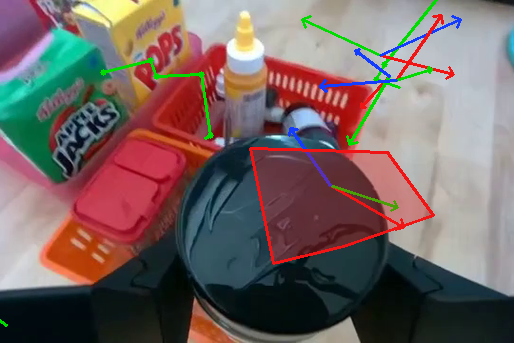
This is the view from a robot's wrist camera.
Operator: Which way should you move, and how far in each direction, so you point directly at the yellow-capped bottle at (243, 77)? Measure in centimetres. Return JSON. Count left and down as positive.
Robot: {"left_cm": 0.7, "down_cm": -4.5}
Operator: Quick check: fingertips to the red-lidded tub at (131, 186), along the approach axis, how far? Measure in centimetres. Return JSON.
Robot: {"result_cm": 6.6}
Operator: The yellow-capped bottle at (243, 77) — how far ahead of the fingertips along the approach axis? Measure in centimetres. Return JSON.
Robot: {"result_cm": 14.2}
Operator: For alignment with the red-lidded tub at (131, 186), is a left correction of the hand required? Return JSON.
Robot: {"result": true}
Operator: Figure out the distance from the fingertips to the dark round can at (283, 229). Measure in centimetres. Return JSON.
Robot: {"result_cm": 3.7}
